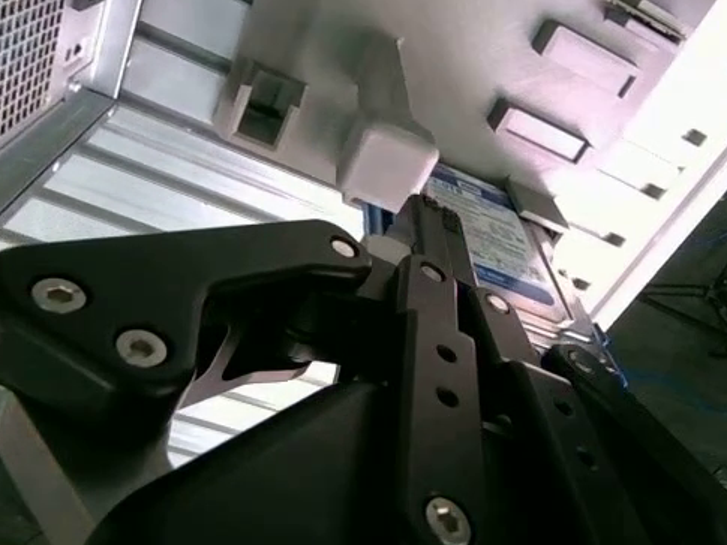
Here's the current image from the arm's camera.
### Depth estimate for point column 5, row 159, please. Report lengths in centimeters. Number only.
23.8

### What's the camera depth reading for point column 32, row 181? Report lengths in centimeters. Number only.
24.2

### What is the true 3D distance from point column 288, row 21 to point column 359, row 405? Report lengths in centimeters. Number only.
27.1

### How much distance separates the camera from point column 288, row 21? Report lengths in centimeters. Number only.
30.8

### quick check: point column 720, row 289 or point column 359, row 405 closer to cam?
point column 359, row 405

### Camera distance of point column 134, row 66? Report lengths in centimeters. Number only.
32.4

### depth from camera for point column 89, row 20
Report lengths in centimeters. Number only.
28.0

